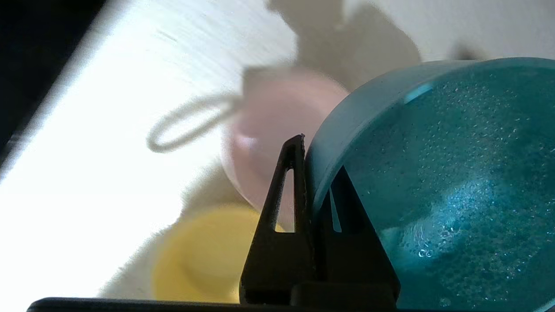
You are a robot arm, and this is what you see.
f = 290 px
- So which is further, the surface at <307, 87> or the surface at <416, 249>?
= surface at <307, 87>
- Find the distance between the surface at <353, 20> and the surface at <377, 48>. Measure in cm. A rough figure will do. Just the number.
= 4
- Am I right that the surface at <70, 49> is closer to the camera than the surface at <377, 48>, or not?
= Yep.
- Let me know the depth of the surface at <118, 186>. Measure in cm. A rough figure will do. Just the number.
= 27
